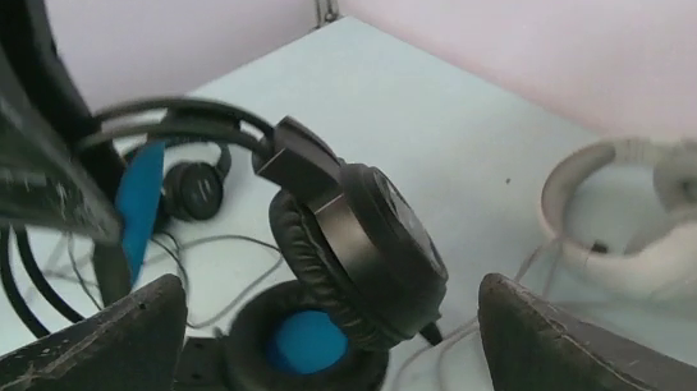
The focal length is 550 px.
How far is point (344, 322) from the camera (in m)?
0.258
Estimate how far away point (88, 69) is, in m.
0.781
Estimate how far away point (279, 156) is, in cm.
23.8
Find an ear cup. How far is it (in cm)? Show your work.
Location: (298, 238)
Opposite edges: (272, 198), (373, 349)
Apparent size = sqrt((373 - 272)^2 + (349 - 198)^2) = 182 px
Real size: about 8.7 cm
Depth = focal length * real size / apparent size = 550 * 8.7 / 182 = 26.3 cm
